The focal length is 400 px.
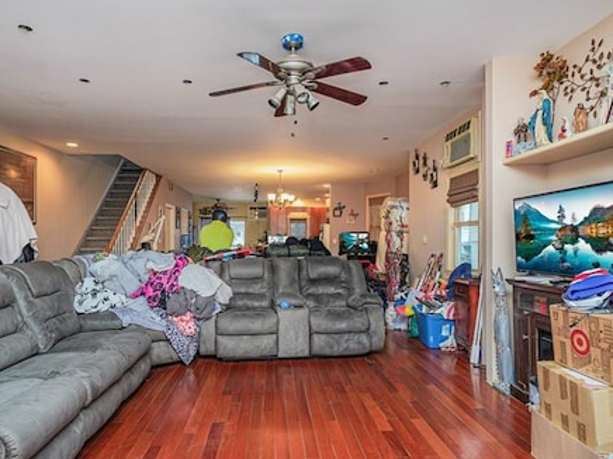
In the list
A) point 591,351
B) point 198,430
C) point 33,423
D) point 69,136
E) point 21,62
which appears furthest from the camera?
point 69,136

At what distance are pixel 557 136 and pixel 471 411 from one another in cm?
226

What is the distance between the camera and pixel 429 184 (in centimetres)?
636

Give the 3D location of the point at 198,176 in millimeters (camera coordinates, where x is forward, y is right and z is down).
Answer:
(9625, -2654, -1294)

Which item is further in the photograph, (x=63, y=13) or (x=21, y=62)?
(x=21, y=62)

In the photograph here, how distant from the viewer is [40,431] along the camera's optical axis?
171 cm

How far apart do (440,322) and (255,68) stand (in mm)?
3409

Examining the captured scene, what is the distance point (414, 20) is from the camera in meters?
2.91

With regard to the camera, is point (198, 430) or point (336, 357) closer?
point (198, 430)

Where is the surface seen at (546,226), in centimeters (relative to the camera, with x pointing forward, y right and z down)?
(317, 177, -2)

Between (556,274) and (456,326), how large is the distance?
177 cm

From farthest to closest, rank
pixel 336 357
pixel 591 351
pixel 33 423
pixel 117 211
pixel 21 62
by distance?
pixel 117 211
pixel 336 357
pixel 21 62
pixel 591 351
pixel 33 423

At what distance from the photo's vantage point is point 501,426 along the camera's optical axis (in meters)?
2.79

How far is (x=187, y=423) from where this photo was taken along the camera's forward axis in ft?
8.77

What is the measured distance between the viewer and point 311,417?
9.23 ft

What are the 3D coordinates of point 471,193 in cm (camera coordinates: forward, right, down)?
(497, 194, -43)

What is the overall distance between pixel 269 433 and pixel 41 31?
10.8ft

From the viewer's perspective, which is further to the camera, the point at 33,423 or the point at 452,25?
the point at 452,25

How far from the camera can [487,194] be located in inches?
147

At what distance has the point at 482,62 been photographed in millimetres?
3679

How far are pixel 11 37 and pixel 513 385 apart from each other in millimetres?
4748

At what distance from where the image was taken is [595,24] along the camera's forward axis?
313cm

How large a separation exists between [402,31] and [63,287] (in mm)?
3492
